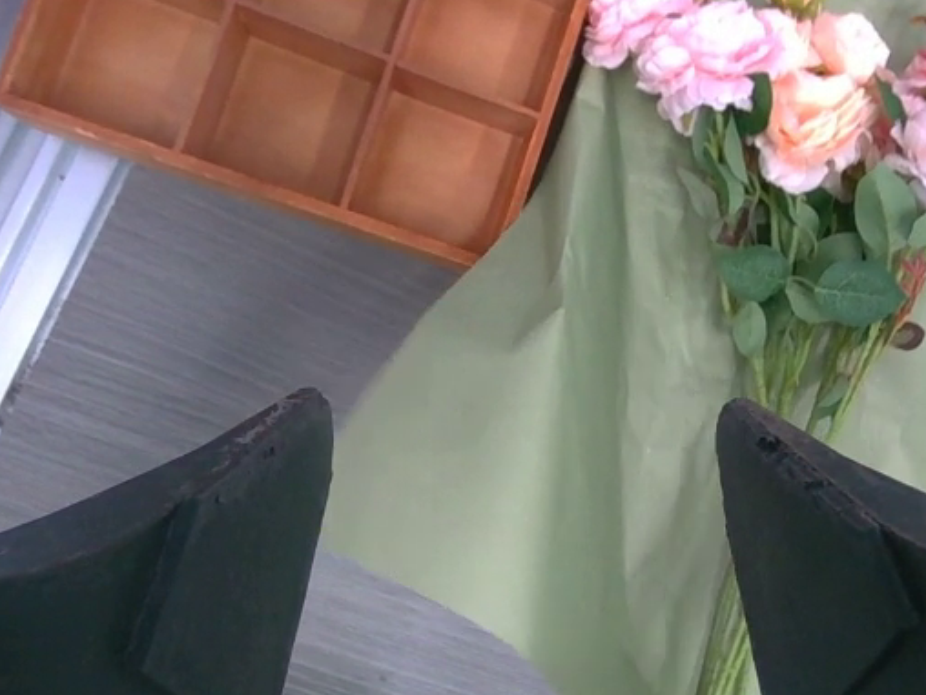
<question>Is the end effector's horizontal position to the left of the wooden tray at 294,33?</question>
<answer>no</answer>
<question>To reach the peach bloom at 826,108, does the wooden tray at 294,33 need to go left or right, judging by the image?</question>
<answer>right</answer>
